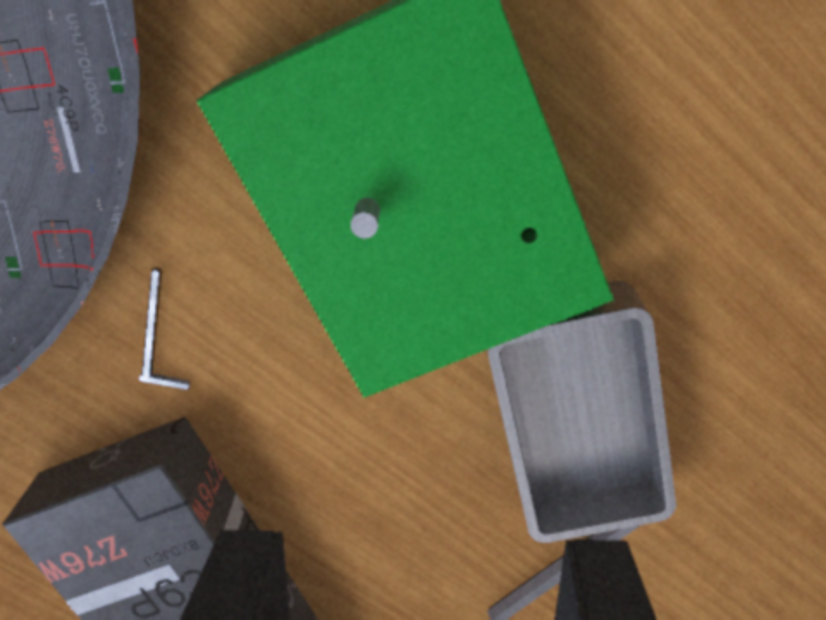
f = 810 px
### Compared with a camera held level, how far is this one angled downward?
65°

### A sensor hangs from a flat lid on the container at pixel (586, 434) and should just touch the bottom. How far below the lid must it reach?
0.7 inches

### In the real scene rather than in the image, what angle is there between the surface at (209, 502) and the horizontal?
90°

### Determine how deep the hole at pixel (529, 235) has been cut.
0.4 inches

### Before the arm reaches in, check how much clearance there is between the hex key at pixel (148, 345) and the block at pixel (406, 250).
1.8 inches

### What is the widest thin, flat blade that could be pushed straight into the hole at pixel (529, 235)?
0.2 inches

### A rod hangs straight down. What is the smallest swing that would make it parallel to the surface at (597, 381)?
90°

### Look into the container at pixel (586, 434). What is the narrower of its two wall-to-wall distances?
1.7 inches

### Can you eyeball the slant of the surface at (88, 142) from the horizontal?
24°

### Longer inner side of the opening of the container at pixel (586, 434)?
3.0 inches

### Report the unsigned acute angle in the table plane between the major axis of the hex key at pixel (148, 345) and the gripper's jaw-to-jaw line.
79°

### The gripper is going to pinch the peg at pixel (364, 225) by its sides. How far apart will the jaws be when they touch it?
0.3 inches

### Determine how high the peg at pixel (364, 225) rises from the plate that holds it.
0.5 inches

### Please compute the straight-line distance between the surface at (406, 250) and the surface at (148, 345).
3.9 inches

